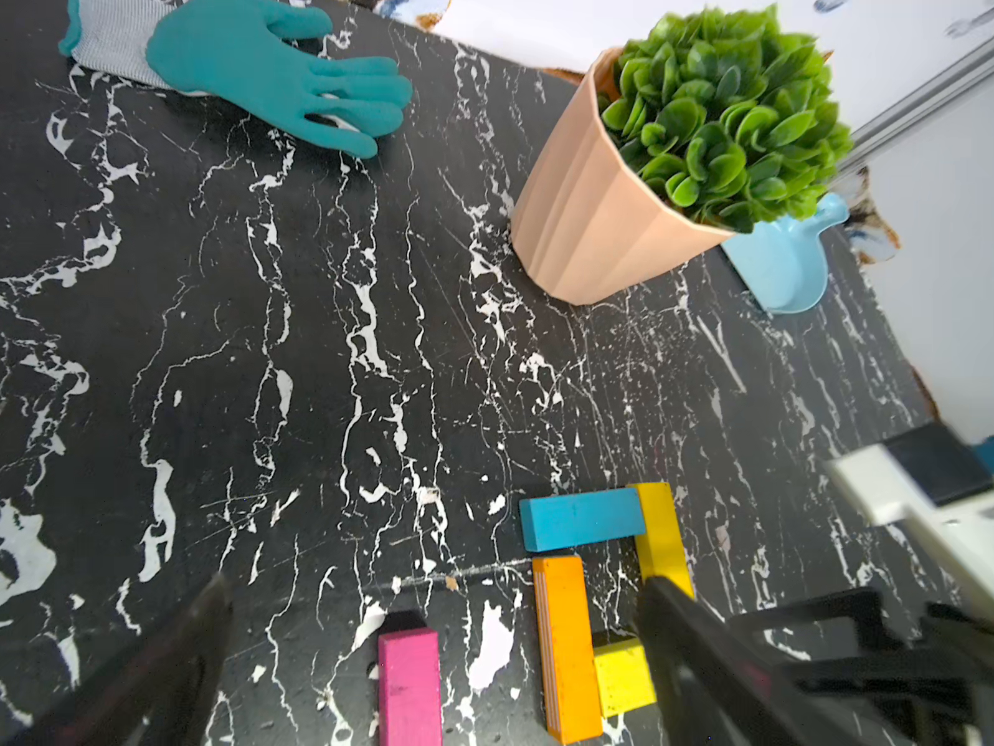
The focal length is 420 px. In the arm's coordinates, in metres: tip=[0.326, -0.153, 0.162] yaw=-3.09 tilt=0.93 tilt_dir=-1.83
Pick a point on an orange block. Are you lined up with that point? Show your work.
Orange block: at (567, 654)
Spot straight below the gripper: (334, 573)
Gap right in the image ~ 0.134 m
Gap up in the image ~ -0.042 m
Image right, in the arm's axes = (cos(yaw), sin(yaw)) = (cos(-3.09), sin(-3.09)) = (-0.999, -0.052)
Image up, in the arm's axes = (-sin(yaw), cos(yaw)) = (0.052, -0.999)
Move = gap right * image right + gap up * image up = 0.134 * (-0.999, -0.052) + (-0.042) * (0.052, -0.999) = (-0.136, 0.035) m
New position = tip + move = (0.326, -0.153) + (-0.136, 0.035) = (0.190, -0.118) m
Distance to move = sqrt((-0.136)**2 + 0.035**2) = 0.140 m
Lined up (within 0.02 m)? 0.140 >= 0.02, so no
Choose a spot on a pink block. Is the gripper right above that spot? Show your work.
Pink block: at (410, 661)
Spot straight below the gripper: (334, 573)
Gap right in the image ~ 0.039 m
Gap up in the image ~ -0.039 m
Image right, in the arm's axes = (cos(yaw), sin(yaw)) = (cos(-3.09), sin(-3.09)) = (-0.999, -0.052)
Image up, in the arm's axes = (-sin(yaw), cos(yaw)) = (0.052, -0.999)
Move = gap right * image right + gap up * image up = 0.039 * (-0.999, -0.052) + (-0.039) * (0.052, -0.999) = (-0.041, 0.037) m
New position = tip + move = (0.326, -0.153) + (-0.041, 0.037) = (0.285, -0.116) m
Distance to move = sqrt((-0.041)**2 + 0.037**2) = 0.055 m
Lined up (within 0.02 m)? 0.055 >= 0.02, so no
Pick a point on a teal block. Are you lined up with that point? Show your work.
Teal block: at (563, 521)
Spot straight below the gripper: (334, 573)
Gap right in the image ~ 0.140 m
Gap up in the image ~ 0.026 m
Image right, in the arm's axes = (cos(yaw), sin(yaw)) = (cos(-3.09), sin(-3.09)) = (-0.999, -0.052)
Image up, in the arm's axes = (-sin(yaw), cos(yaw)) = (0.052, -0.999)
Move = gap right * image right + gap up * image up = 0.140 * (-0.999, -0.052) + 0.026 * (0.052, -0.999) = (-0.139, -0.033) m
New position = tip + move = (0.326, -0.153) + (-0.139, -0.033) = (0.187, -0.186) m
Distance to move = sqrt((-0.139)**2 + (-0.033)**2) = 0.143 m
Lined up (within 0.02 m)? 0.143 >= 0.02, so no
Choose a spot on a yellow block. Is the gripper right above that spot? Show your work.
Yellow block: at (621, 666)
Spot straight below the gripper: (334, 573)
Gap right in the image ~ 0.173 m
Gap up in the image ~ -0.051 m
Image right, in the arm's axes = (cos(yaw), sin(yaw)) = (cos(-3.09), sin(-3.09)) = (-0.999, -0.052)
Image up, in the arm's axes = (-sin(yaw), cos(yaw)) = (0.052, -0.999)
Move = gap right * image right + gap up * image up = 0.173 * (-0.999, -0.052) + (-0.051) * (0.052, -0.999) = (-0.175, 0.042) m
New position = tip + move = (0.326, -0.153) + (-0.175, 0.042) = (0.151, -0.111) m
Distance to move = sqrt((-0.175)**2 + 0.042**2) = 0.180 m
Lined up (within 0.02 m)? 0.180 >= 0.02, so no
